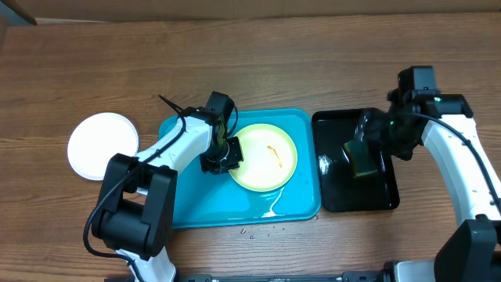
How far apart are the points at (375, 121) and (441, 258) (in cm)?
32.1
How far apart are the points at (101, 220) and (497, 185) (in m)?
0.521
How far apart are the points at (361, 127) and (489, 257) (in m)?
0.372
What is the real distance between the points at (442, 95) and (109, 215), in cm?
53.2
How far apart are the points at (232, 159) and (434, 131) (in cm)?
43.2
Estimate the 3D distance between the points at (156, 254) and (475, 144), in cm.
47.3
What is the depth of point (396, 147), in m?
0.728
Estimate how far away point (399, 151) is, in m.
0.731
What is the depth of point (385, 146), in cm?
73.5
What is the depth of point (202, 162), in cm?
83.8
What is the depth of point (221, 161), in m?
0.810
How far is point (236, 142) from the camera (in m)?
0.838
